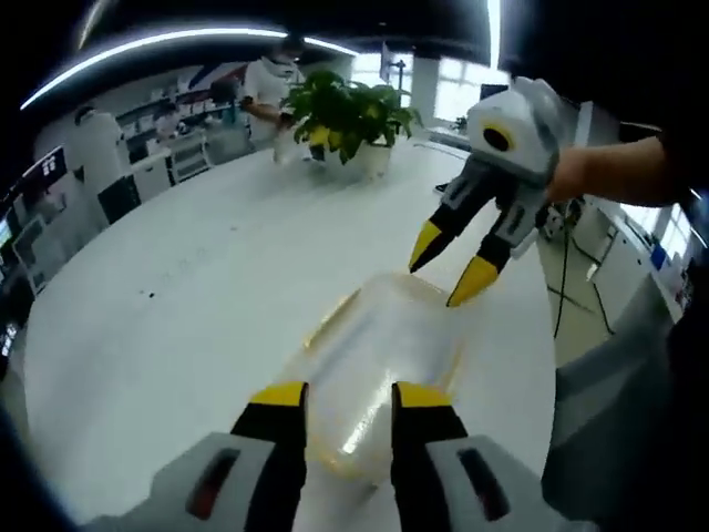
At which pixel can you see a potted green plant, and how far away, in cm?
(346, 116), 47.8 cm

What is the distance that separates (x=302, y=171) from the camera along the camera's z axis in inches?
27.32

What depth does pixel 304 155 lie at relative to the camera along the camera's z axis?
32.47 inches

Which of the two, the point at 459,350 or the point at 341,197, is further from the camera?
the point at 341,197

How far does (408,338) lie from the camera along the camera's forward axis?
25.9 centimetres

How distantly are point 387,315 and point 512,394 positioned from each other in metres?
0.19

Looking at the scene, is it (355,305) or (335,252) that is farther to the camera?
(335,252)

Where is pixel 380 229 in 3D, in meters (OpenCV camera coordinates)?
(0.054, -0.083, 0.433)

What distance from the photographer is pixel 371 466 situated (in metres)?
0.15

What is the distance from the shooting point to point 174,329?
0.24m

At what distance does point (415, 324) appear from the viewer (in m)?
0.28

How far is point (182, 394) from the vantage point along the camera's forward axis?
7.08 inches

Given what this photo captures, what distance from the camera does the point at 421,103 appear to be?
14.117ft

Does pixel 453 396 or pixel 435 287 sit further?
pixel 435 287

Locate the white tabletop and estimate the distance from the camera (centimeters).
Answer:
(199, 299), 28.1 centimeters

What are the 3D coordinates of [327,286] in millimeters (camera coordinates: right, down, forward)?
(-33, 16, 315)

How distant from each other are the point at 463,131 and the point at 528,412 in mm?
4439

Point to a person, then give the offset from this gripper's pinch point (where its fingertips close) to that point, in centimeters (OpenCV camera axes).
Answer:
[266,90], offset (-50.2, -113.9, 87.5)

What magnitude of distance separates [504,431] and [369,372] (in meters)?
0.17

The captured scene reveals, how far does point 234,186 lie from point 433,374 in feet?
2.25
